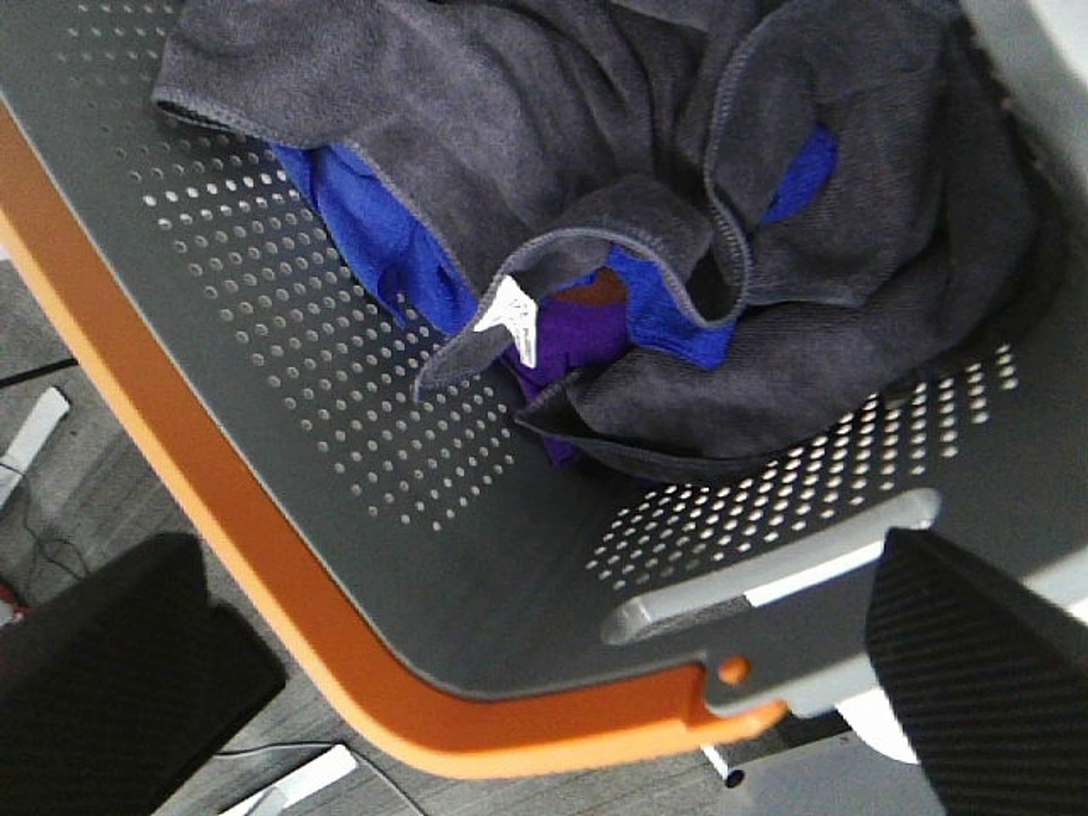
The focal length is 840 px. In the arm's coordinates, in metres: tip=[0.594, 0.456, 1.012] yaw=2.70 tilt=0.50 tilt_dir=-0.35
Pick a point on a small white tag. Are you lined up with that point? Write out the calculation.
Small white tag: at (505, 317)
Where the gripper would land: (825, 253)
Offset right in the image ≈ -0.090 m
Offset up in the image ≈ -0.019 m
Image right, in the arm's axes = (cos(yaw), sin(yaw)) = (cos(2.70), sin(2.70)) = (-0.904, 0.427)
Image up, in the arm's axes = (-sin(yaw), cos(yaw)) = (-0.427, -0.904)
Move = offset right × image right + offset up × image up = -0.090 × (-0.904, 0.427) + (-0.019) × (-0.427, -0.904) = (0.089, -0.021) m
Goal = tip + move = (0.594, 0.456) + (0.089, -0.021) = (0.683, 0.435) m
Length of the move = √(0.089² + (-0.021)²) = 0.091 m
Lined up (within 0.02 m)? 0.091 ≥ 0.02, so no
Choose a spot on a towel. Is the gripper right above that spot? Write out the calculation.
Towel: at (561, 119)
Where the gripper would land: (825, 253)
Offset right in the image ≈ -0.100 m
Offset up in the image ≈ 0.039 m
Image right, in the arm's axes = (cos(yaw), sin(yaw)) = (cos(2.70), sin(2.70)) = (-0.904, 0.427)
Image up, in the arm's axes = (-sin(yaw), cos(yaw)) = (-0.427, -0.904)
Move = offset right × image right + offset up × image up = -0.100 × (-0.904, 0.427) + 0.039 × (-0.427, -0.904) = (0.074, -0.078) m
Goal = tip + move = (0.594, 0.456) + (0.074, -0.078) = (0.668, 0.378) m
Length of the move = √(0.074² + (-0.078)²) = 0.108 m
Lined up (within 0.02 m)? 0.108 ≥ 0.02, so no
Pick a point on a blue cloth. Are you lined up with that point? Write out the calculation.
Blue cloth: at (383, 221)
Where the gripper would land: (825, 253)
Offset right in the image ≈ -0.191 m
Offset up in the image ≈ -0.013 m, ignoring height (the point only appears above the landing spot because of the viewpoint)
Image right, in the arm's axes = (cos(yaw), sin(yaw)) = (cos(2.70), sin(2.70)) = (-0.904, 0.427)
Image up, in the arm's axes = (-sin(yaw), cos(yaw)) = (-0.427, -0.904)
Move = offset right × image right + offset up × image up = -0.191 × (-0.904, 0.427) + (-0.013) × (-0.427, -0.904) = (0.178, -0.070) m
Goal = tip + move = (0.594, 0.456) + (0.178, -0.070) = (0.772, 0.386) m
Length of the move = √(0.178² + (-0.070)²) = 0.191 m
Lined up (within 0.02 m)? 0.191 ≥ 0.02, so no
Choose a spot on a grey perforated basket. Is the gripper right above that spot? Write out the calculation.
Grey perforated basket: at (306, 442)
Where the gripper would land: (825, 253)
Offset right in the image ≈ -0.161 m
Offset up in the image ≈ -0.075 m
Image right, in the arm's axes = (cos(yaw), sin(yaw)) = (cos(2.70), sin(2.70)) = (-0.904, 0.427)
Image up, in the arm's axes = (-sin(yaw), cos(yaw)) = (-0.427, -0.904)
Move = offset right × image right + offset up × image up = -0.161 × (-0.904, 0.427) + (-0.075) × (-0.427, -0.904) = (0.178, -0.001) m
Goal = tip + move = (0.594, 0.456) + (0.178, -0.001) = (0.772, 0.455) m
Length of the move = √(0.178² + (-0.001)²) = 0.178 m
Lined up (within 0.02 m)? 0.178 ≥ 0.02, so no
